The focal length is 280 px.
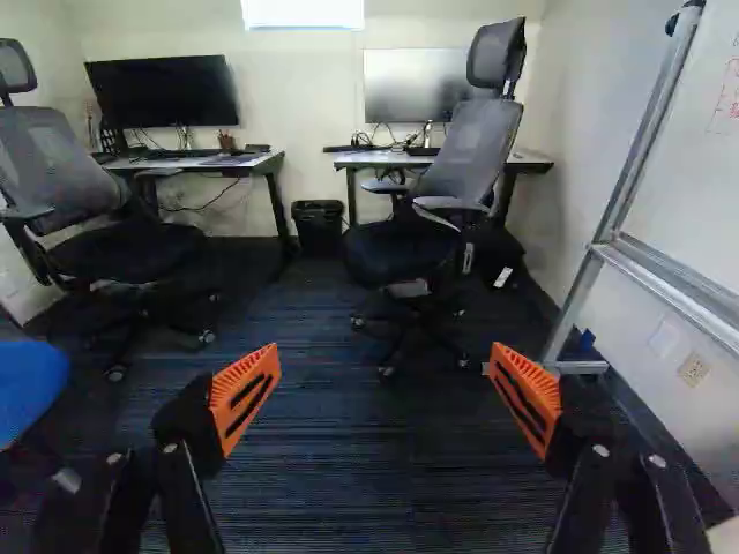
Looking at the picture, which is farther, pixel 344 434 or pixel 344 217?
pixel 344 217

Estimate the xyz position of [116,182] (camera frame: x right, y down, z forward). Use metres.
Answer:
(-1.193, -0.481, 1.217)

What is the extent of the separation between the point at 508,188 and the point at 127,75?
2.462 m

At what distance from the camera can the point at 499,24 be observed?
84.0 centimetres

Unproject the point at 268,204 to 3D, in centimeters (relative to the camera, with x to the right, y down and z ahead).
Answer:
(-89.3, -67.7, 220.5)

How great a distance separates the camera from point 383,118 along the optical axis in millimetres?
1762

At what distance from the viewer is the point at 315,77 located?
1721 mm

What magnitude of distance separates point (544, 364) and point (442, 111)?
1.597 meters

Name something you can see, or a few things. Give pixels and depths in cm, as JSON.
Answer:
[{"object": "bin", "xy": [316, 222], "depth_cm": 200.9}]

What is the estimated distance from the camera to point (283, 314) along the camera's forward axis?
5.203 feet

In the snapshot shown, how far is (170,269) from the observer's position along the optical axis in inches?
43.45

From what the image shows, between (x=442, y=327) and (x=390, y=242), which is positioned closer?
(x=390, y=242)

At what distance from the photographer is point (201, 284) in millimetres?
1822

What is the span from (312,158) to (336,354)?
146.9cm

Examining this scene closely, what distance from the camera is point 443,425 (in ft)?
3.396

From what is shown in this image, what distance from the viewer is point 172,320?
4.958 ft

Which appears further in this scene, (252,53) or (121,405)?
(252,53)

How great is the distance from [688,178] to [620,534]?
1.067 metres
